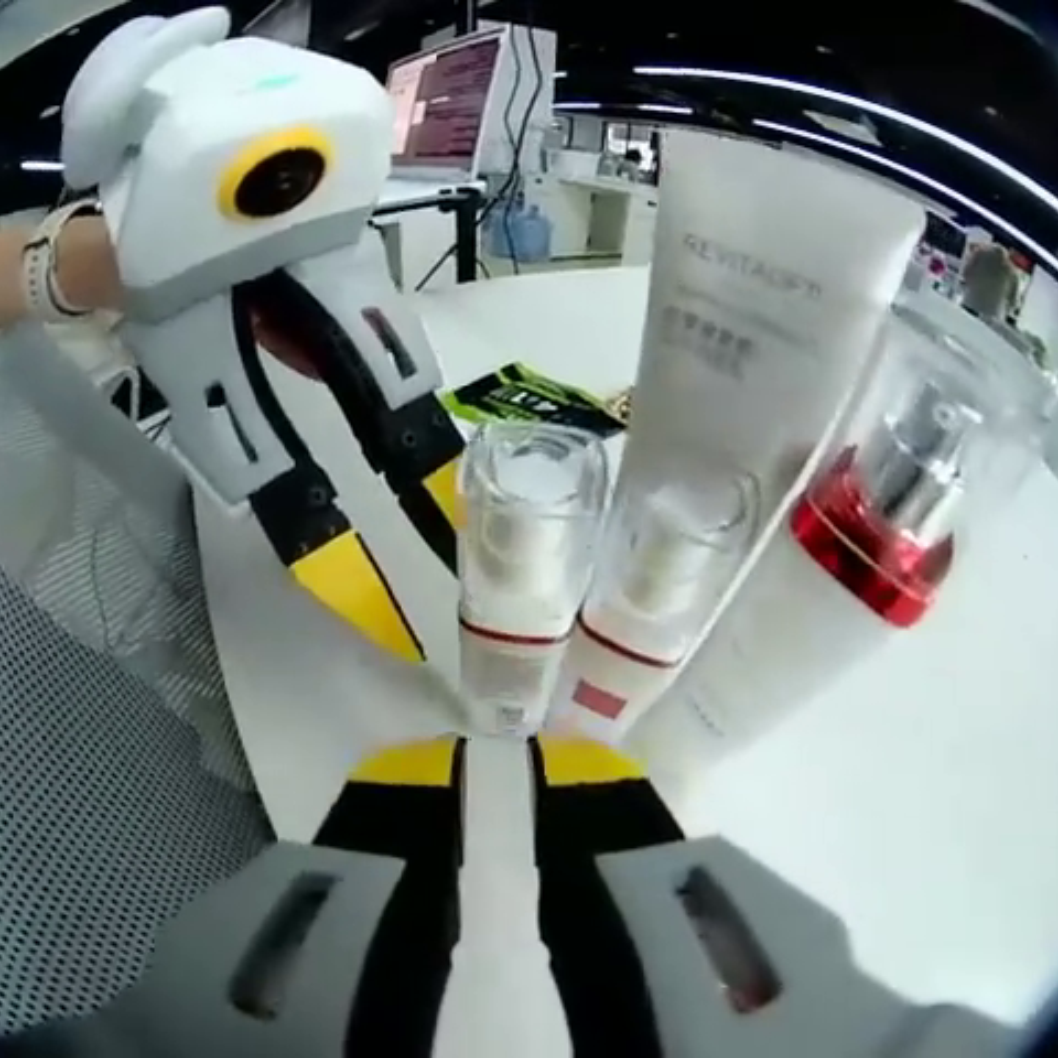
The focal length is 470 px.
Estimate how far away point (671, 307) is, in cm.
9.2
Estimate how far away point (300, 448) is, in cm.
11.9
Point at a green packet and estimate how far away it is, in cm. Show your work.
Position in the image: (514, 395)
Endpoints: (458, 389), (604, 406)
Size in pixels = √((604 - 458)² + (406 - 389)²) = 147 px
Physical size ≈ 10.9 cm
Distance = focal length × physical size / size in pixels = 470 × 10.9 / 147 = 34.9 cm
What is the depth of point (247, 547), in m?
0.23
